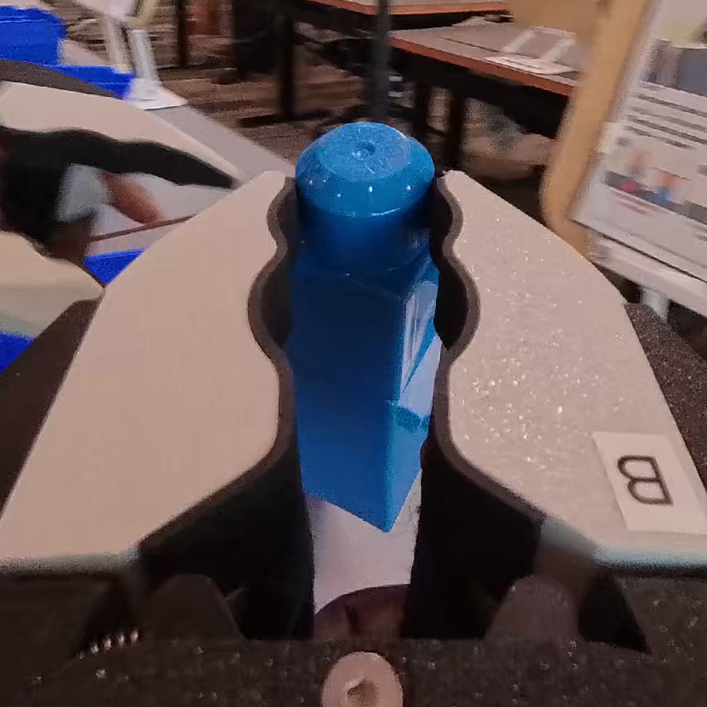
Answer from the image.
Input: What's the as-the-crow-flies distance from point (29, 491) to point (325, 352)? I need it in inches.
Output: 3
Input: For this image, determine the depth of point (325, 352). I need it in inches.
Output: 6
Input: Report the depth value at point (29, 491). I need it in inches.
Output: 3
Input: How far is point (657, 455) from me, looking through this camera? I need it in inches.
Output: 3
